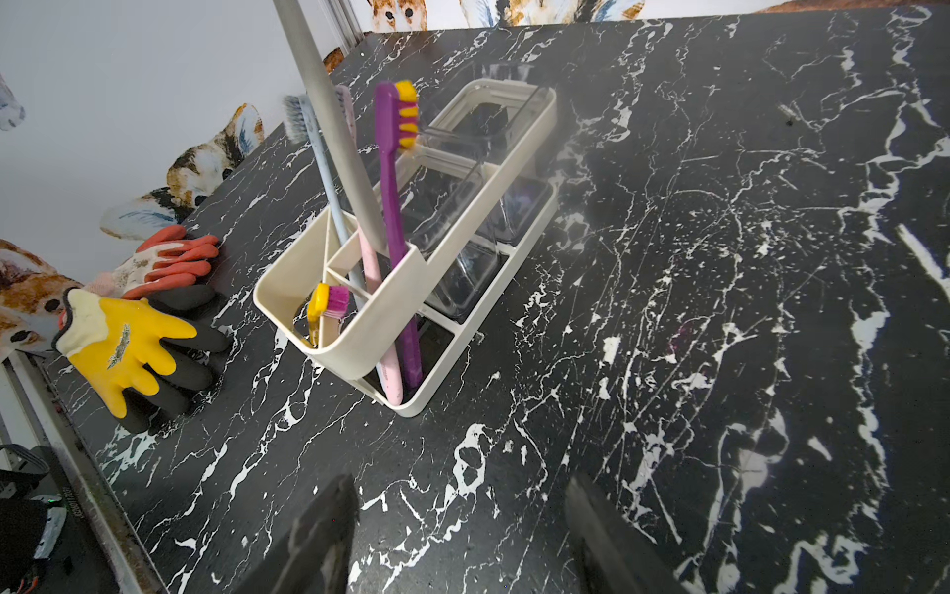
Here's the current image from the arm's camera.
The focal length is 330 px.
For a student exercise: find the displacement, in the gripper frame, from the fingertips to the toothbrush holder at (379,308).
Go 1.7 in to the left, 0.2 in up and 3.7 in forward.
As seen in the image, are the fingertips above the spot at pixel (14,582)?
Yes.
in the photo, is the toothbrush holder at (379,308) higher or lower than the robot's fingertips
In the photo, the toothbrush holder at (379,308) appears higher than the robot's fingertips.
